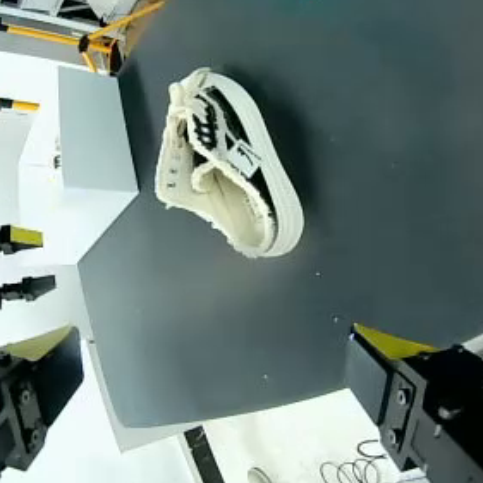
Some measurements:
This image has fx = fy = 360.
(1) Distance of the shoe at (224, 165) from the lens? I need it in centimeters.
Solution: Approximately 34.1 centimeters
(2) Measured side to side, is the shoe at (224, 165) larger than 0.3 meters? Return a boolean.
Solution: False
